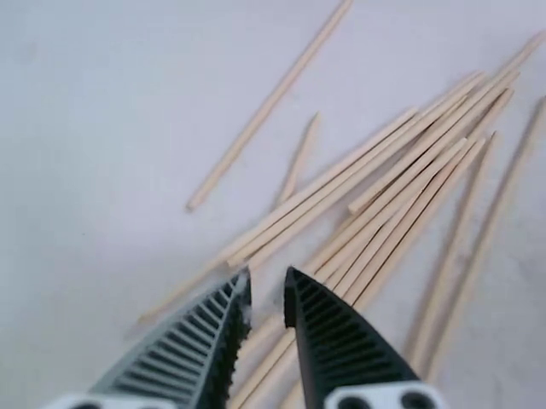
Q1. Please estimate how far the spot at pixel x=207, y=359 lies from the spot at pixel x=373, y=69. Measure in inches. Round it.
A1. My estimate is 8 in.

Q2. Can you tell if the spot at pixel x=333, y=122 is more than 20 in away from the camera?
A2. No

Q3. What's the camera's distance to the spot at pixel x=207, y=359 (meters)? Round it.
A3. Looks like 0.09 m.

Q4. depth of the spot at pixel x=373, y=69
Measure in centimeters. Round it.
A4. The spot at pixel x=373, y=69 sits about 23 cm away.

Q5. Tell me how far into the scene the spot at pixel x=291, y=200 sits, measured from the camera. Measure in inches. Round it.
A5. Roughly 8 in from the viewpoint.

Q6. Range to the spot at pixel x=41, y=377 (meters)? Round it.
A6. About 0.19 m.

